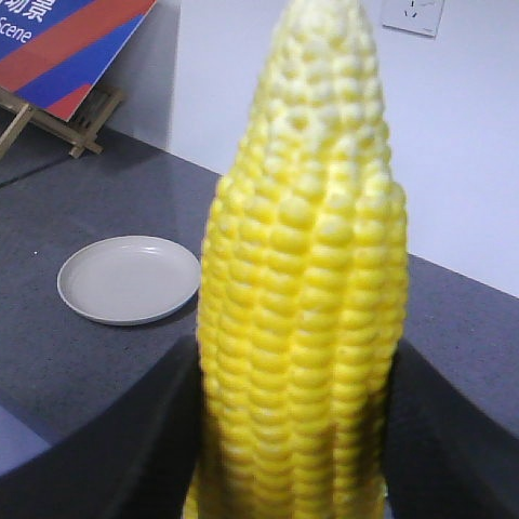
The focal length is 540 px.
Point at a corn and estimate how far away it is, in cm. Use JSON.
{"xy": [303, 292], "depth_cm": 9.1}
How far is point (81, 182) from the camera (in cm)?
104.5
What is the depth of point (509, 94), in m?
0.788
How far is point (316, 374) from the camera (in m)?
0.095
